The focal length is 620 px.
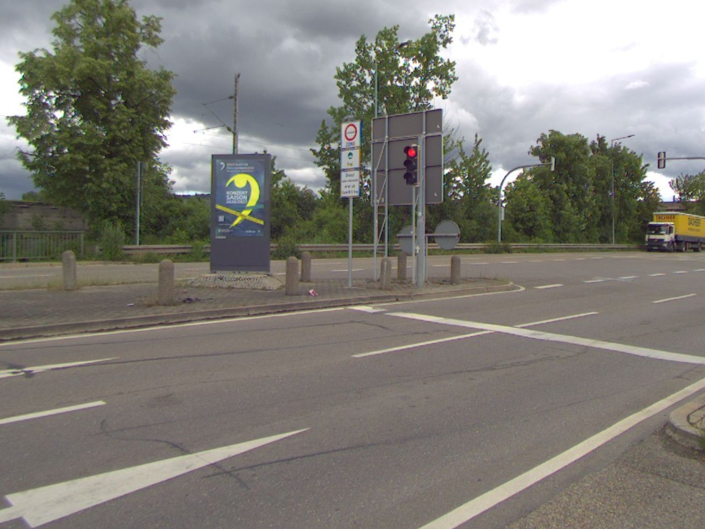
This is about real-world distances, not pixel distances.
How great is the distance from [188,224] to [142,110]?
494 centimetres

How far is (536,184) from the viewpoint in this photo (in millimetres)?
51351

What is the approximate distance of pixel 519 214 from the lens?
50.7 metres

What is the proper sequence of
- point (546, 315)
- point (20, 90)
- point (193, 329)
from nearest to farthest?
point (193, 329)
point (546, 315)
point (20, 90)

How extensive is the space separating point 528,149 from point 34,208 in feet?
135

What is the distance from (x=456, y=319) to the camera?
9.91 meters

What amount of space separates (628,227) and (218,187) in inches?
2503

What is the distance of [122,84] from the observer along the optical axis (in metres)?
23.6

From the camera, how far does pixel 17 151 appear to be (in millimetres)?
23649

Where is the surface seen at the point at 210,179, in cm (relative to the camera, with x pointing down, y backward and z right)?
(-190, -1427, -329)

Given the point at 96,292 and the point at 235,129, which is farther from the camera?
the point at 235,129

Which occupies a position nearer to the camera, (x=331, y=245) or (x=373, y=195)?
(x=373, y=195)

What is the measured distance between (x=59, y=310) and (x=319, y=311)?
3991mm

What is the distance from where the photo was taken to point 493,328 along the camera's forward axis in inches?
359

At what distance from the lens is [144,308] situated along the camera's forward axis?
9.48m

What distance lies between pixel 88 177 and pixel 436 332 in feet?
65.5

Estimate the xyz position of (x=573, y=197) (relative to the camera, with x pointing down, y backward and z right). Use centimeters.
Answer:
(-587, -5613, 2024)

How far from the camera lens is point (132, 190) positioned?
24.3m

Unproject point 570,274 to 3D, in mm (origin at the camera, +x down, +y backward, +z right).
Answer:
(302, -19339, 6835)

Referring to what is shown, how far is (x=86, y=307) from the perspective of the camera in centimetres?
940

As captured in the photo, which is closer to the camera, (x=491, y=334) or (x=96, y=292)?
(x=491, y=334)

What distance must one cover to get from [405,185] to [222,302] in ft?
25.0

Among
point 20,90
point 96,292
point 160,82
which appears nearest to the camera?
point 96,292
